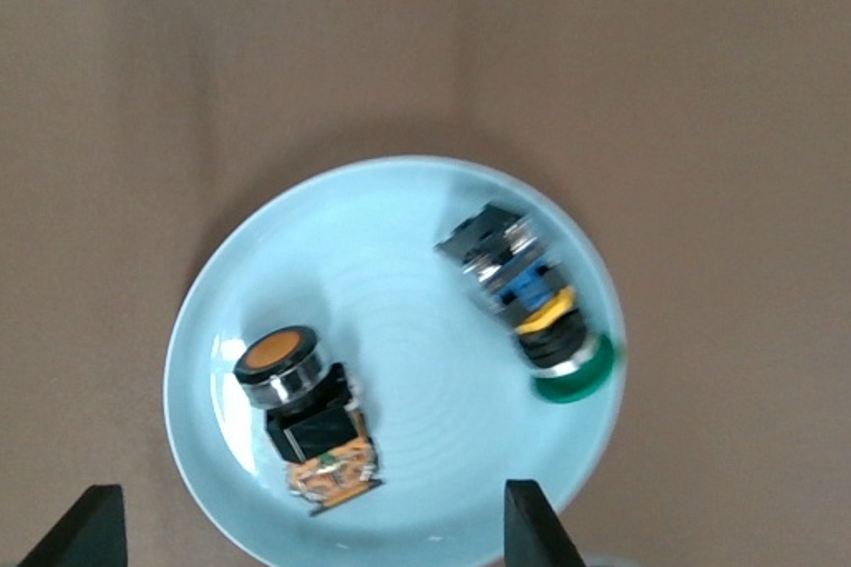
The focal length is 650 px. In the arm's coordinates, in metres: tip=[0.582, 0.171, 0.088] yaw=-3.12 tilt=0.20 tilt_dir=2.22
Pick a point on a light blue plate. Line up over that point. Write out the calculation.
Light blue plate: pixel (337, 257)
Where the gripper would land: (305, 372)
Error right in the picture ≈ 0.015 m
Error up in the picture ≈ 0.036 m
Picture right, in the arm's axes = (cos(yaw), sin(yaw)) = (cos(-3.12), sin(-3.12)) = (-1.000, -0.022)
Picture up, in the arm's axes = (-sin(yaw), cos(yaw)) = (0.022, -1.000)
Move = error right × picture right + error up × picture up = 0.015 × (-1.000, -0.022) + 0.036 × (0.022, -1.000) = (-0.014, -0.036) m
New position = tip + move = (0.582, 0.171) + (-0.014, -0.036) = (0.568, 0.135) m
Distance to move = √((-0.014)² + (-0.036)²) = 0.039 m
Lined up already (within 0.02 m)? 0.039 ≥ 0.02, so no
